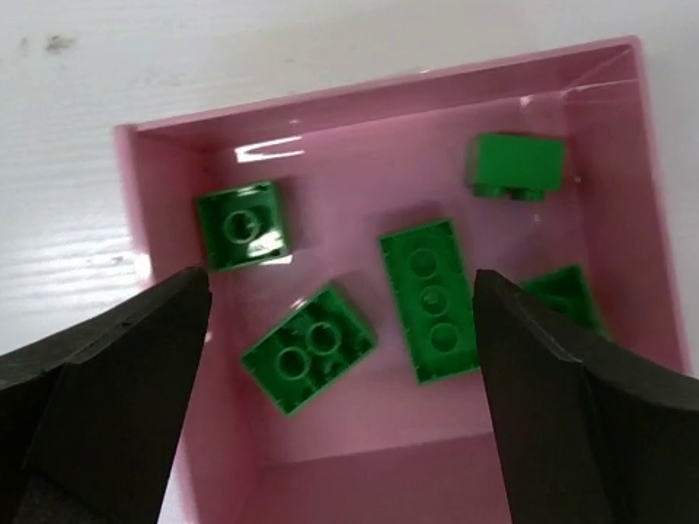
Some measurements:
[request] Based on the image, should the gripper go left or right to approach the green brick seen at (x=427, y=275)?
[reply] right
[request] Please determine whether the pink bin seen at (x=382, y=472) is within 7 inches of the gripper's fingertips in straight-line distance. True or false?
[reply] true
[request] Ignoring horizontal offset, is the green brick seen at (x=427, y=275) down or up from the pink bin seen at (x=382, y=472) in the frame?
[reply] up
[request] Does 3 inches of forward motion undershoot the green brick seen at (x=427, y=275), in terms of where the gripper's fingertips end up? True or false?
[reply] false
